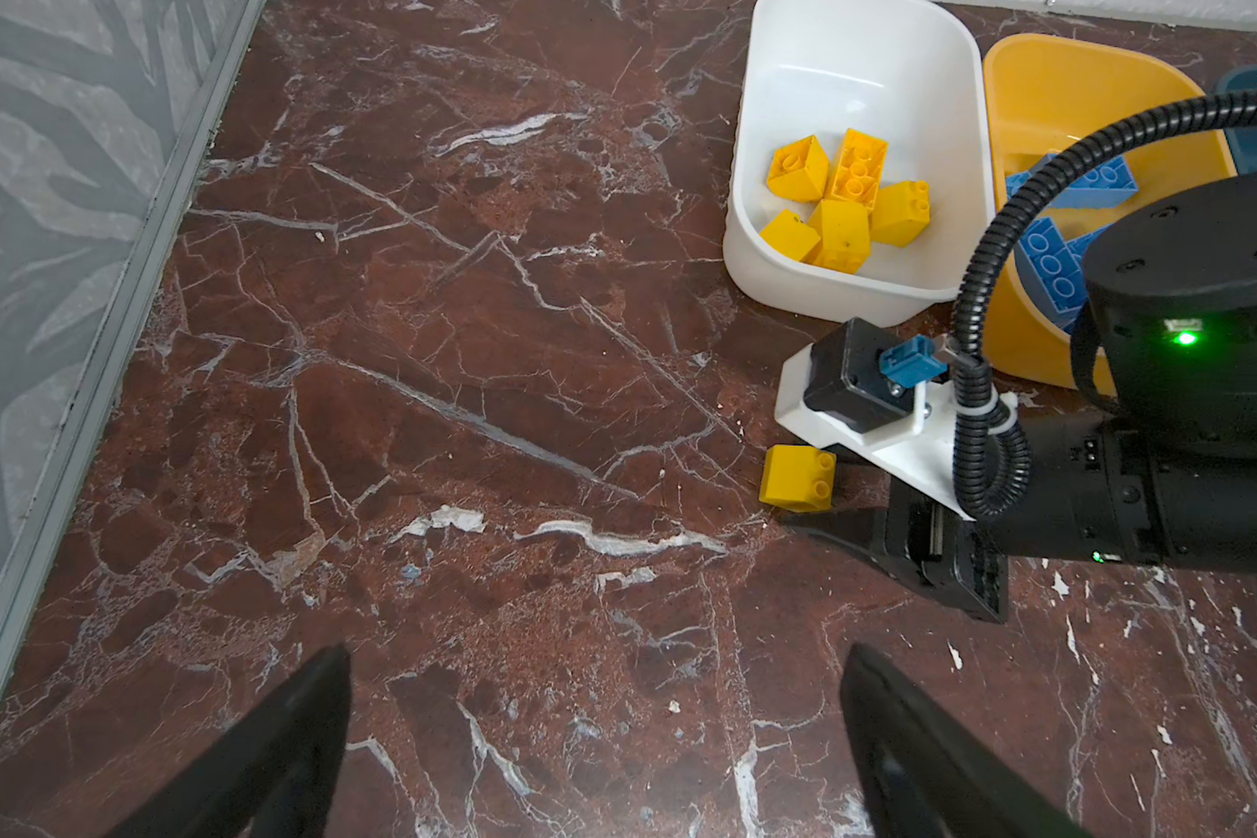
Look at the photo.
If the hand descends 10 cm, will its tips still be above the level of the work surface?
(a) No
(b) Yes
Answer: b
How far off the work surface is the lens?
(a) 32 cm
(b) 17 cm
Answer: a
